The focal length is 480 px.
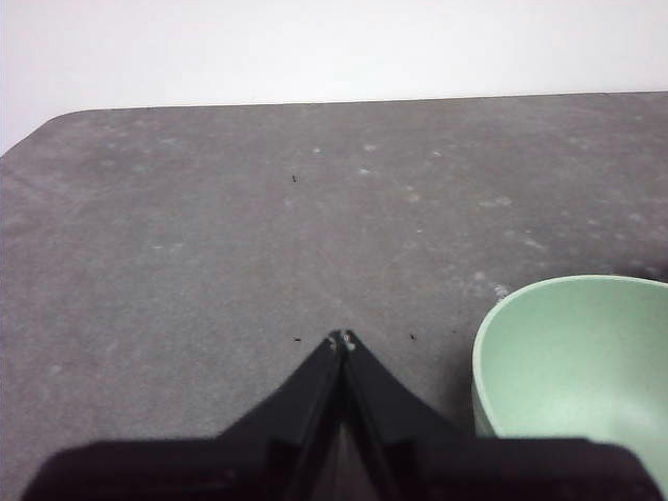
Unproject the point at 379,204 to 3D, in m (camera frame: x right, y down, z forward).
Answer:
(0.044, -0.045, 0.468)

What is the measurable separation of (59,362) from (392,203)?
30.7cm

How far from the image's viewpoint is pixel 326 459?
103 millimetres

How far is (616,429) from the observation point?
23.5 cm

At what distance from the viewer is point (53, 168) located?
55.5 centimetres

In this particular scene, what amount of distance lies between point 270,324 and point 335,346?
0.689 ft

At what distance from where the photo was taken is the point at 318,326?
12.57 inches

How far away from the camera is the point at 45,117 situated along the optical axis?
749mm

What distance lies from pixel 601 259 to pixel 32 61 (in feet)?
2.572

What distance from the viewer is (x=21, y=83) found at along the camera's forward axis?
72.1 centimetres

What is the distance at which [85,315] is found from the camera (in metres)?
0.334

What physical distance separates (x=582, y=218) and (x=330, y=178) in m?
0.251

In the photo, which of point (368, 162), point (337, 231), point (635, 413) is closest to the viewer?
point (635, 413)

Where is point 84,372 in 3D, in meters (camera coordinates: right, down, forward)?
(-0.149, 0.073, 0.290)

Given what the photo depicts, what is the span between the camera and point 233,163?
0.559m

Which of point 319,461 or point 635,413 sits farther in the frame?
point 635,413

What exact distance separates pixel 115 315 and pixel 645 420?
0.322 m

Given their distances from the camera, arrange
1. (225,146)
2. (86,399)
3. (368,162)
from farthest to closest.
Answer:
(225,146) → (368,162) → (86,399)

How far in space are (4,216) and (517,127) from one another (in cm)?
60.9

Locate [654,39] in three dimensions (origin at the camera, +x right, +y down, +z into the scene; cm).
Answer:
(51.7, -34.0, 76.0)

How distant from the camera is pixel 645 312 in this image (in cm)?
23.3

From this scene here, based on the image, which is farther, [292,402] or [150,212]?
[150,212]

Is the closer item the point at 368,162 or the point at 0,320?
the point at 0,320
